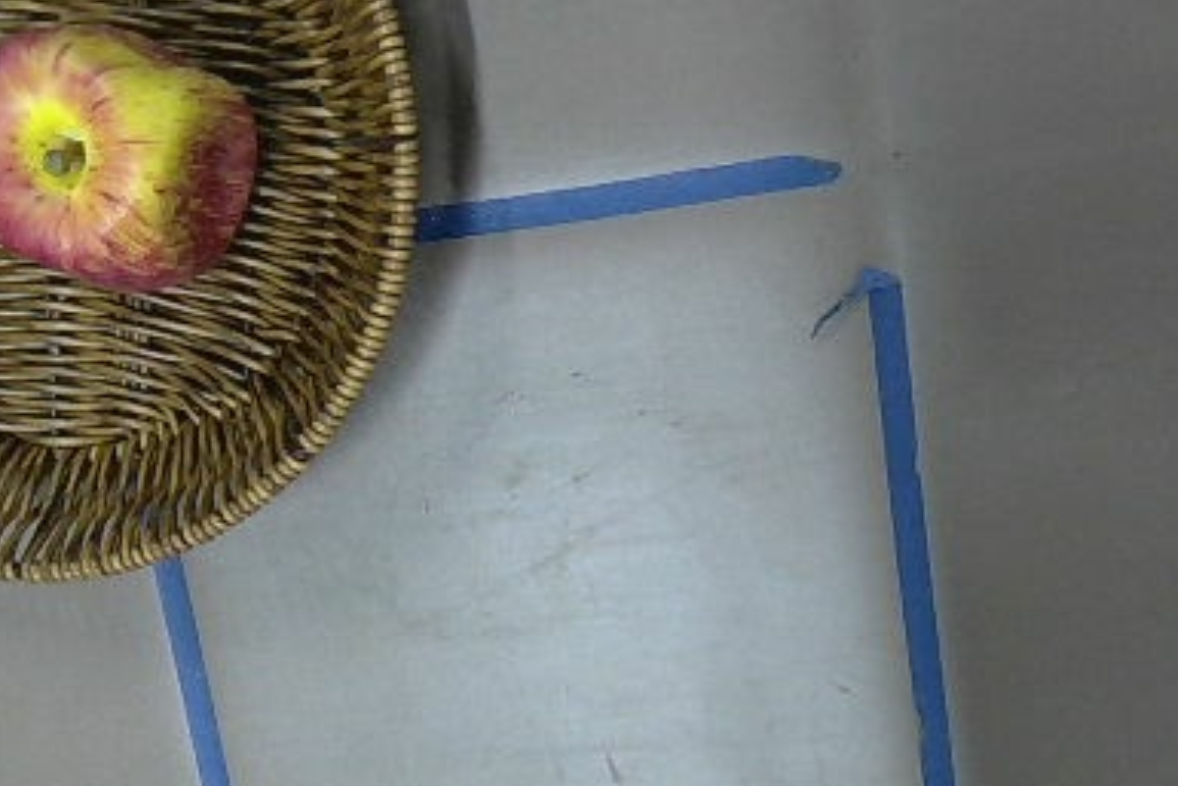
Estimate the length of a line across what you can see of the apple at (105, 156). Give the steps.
Real size: about 6.2 cm
Endpoints: (60, 269), (150, 45)
Apparent size = sqrt((150 - 60)^2 + (269 - 45)^2) = 241 px
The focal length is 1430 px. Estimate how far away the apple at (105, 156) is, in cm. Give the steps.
Depth = focal length * real size / apparent size = 1430 * 6.2 / 241 = 36.8 cm
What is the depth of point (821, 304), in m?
0.424
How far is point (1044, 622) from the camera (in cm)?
44.1
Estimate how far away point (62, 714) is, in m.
0.477
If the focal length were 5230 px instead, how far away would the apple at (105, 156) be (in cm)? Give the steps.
Depth = focal length * real size / apparent size = 5230 * 6.2 / 241 = 134.5 cm
